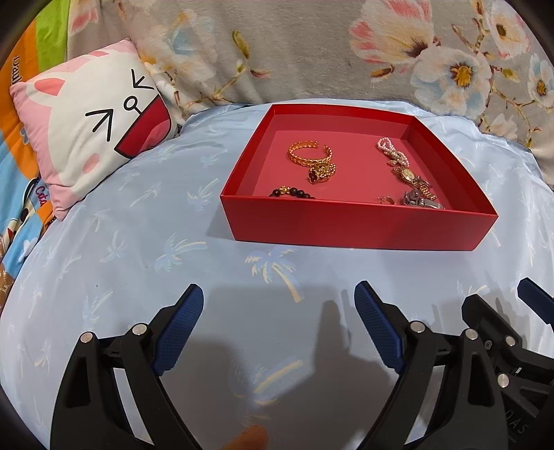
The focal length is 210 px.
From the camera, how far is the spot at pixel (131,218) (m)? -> ~0.214 m
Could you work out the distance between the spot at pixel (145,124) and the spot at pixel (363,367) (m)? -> ~0.516 m
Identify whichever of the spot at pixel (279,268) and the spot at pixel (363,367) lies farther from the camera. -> the spot at pixel (279,268)
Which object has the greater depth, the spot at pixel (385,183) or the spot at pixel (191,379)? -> the spot at pixel (385,183)
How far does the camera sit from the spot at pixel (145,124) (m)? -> ~0.354 m
